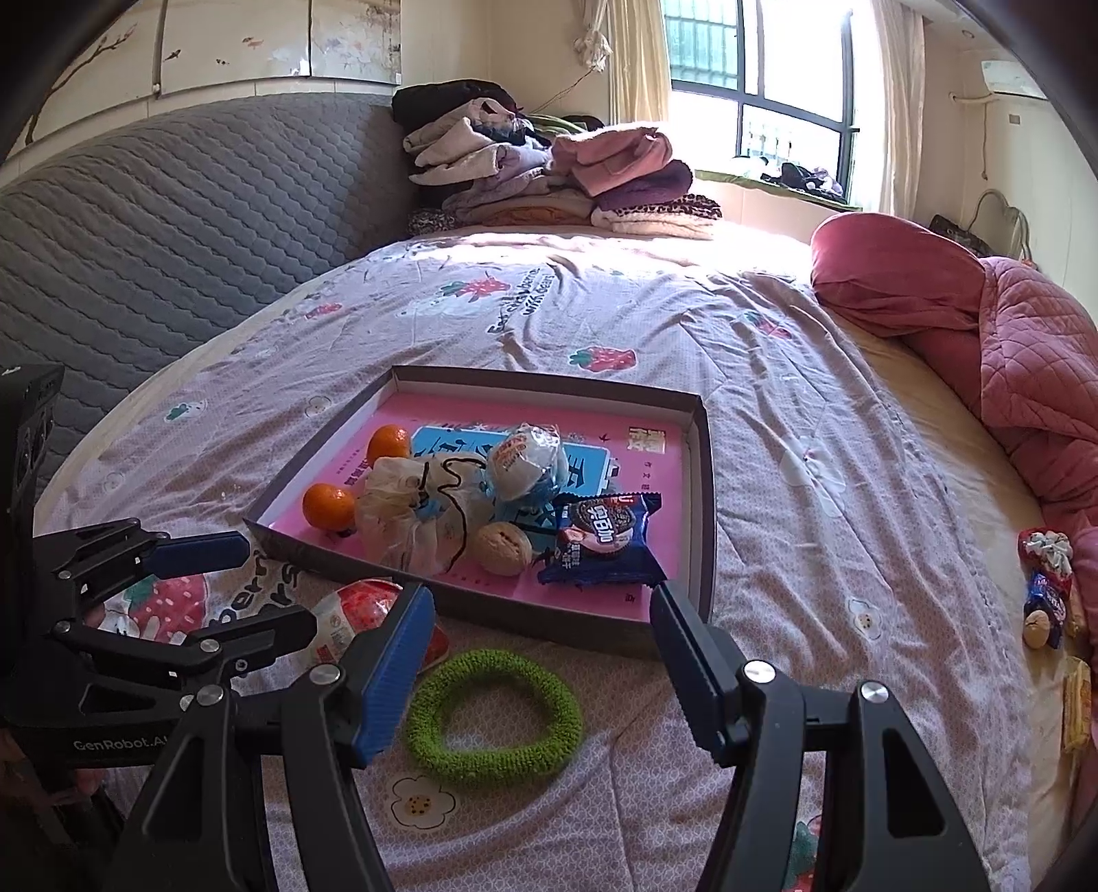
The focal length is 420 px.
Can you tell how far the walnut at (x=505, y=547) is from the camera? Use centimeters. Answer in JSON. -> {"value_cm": 22.8}
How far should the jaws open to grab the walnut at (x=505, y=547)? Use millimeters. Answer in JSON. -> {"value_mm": 31}
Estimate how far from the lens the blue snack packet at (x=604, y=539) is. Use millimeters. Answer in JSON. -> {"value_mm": 225}
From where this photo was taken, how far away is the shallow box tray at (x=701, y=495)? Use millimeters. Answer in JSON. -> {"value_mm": 274}
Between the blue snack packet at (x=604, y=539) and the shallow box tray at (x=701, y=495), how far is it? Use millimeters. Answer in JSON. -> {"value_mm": 92}
